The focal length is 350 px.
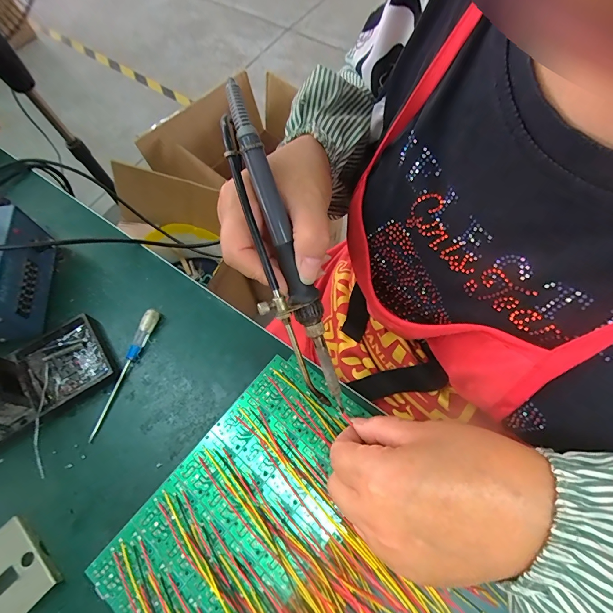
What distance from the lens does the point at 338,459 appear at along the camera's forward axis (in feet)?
0.621

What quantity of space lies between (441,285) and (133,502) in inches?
11.52

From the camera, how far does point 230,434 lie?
0.243 metres

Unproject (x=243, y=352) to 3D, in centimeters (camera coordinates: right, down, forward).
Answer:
(-6.1, 4.5, 34.1)

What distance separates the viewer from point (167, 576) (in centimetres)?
21.1

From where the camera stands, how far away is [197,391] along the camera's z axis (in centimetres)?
32.7

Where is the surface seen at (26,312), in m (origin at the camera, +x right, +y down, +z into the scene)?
(-0.261, 0.006, 0.329)

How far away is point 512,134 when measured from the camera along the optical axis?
164mm

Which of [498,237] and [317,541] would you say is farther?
[317,541]

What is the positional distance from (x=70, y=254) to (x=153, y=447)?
24.5 centimetres

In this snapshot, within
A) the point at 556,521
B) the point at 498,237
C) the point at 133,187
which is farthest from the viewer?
the point at 133,187

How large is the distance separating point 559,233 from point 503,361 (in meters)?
0.072

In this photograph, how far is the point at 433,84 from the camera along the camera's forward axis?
8.03 inches

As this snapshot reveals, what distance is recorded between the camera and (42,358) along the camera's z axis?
33.6 cm

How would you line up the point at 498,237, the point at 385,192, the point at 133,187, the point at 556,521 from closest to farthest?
the point at 556,521 → the point at 498,237 → the point at 385,192 → the point at 133,187

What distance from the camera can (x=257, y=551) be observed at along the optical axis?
8.46 inches

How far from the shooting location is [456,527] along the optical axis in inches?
5.95

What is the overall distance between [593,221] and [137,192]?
0.934 m

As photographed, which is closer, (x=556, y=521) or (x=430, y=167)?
(x=556, y=521)

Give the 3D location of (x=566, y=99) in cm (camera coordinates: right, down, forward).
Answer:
(10.5, -8.4, 14.3)

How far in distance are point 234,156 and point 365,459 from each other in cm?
17.5

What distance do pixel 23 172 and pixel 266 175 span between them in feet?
1.431

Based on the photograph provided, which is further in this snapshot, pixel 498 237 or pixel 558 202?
pixel 498 237
